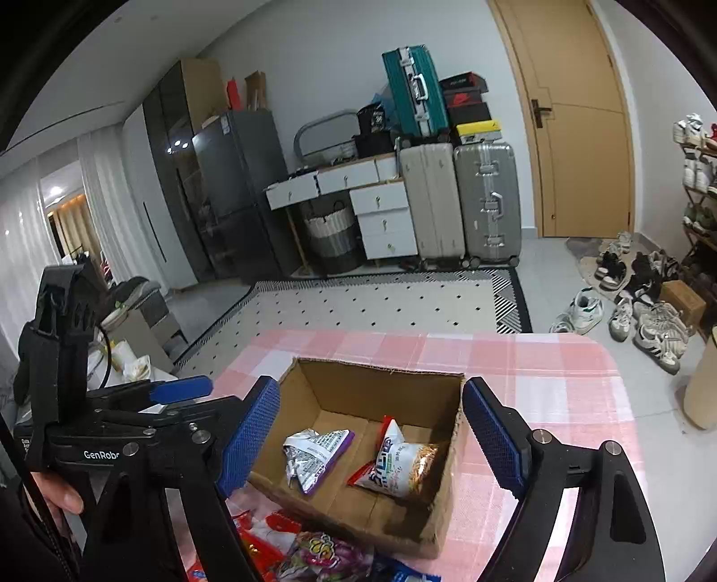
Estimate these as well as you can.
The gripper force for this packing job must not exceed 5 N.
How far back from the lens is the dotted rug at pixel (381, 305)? ~4.9 feet.
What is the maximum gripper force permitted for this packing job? The maximum permitted gripper force is 5 N.
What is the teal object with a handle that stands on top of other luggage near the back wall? A suitcase
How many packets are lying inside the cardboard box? Two packets
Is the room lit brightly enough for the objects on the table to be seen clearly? Yes, the room is well lit and the objects on the table are clearly visible.
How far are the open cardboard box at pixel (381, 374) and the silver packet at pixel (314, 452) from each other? ~0.4 feet.
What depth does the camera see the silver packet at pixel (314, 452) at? ~0.8 feet.
